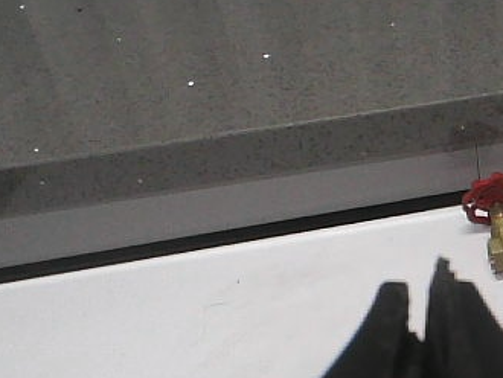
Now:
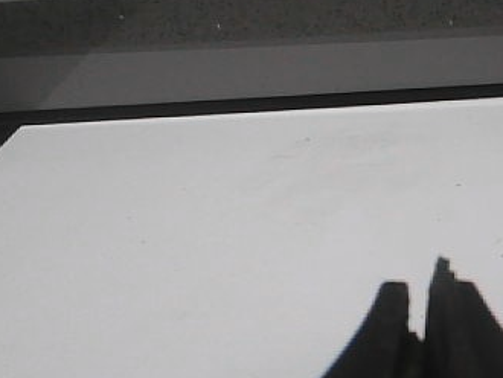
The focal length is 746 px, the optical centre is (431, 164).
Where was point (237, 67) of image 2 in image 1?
[162, 214]
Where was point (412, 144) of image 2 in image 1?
[339, 276]
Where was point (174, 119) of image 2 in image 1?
[104, 270]
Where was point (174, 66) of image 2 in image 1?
[99, 219]
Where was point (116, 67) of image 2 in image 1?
[41, 227]
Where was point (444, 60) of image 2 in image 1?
[361, 186]
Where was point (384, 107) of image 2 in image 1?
[309, 235]
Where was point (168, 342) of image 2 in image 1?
out of view
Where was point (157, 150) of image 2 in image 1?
[91, 309]
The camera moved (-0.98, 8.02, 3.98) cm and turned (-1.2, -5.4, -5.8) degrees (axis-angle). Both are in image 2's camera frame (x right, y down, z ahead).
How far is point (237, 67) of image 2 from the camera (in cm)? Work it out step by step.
Same point in image 1: (162, 214)
Lens distortion: small
Without the rotation = (162, 214) rotated by (1.2, 5.4, 5.8) degrees = (236, 174)
Shift in y = 174 - 67 = 107 px
Pixels from centre = 174 - 164 = 10 px
Depth = (focal length × move down - pixels from centre × move ahead) / shift = (746 × 8.02 - 10 × 3.98) / 107 = (5982.92 - 39.8) / 107 = 5943.12 / 107 = 55.5 cm
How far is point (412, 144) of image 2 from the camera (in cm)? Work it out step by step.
Same point in image 1: (339, 276)
Lens distortion: small
Without the rotation = (339, 276) rotated by (1.2, 5.4, 5.8) degrees = (400, 253)
Shift in y = 253 - 144 = 109 px
Pixels from centre = 253 - 164 = 89 px
Depth = (focal length × move down - pixels from centre × move ahead) / shift = (746 × 8.02 - 89 × 3.98) / 109 = (5982.92 - 354.22) / 109 = 5628.7 / 109 = 51.6 cm
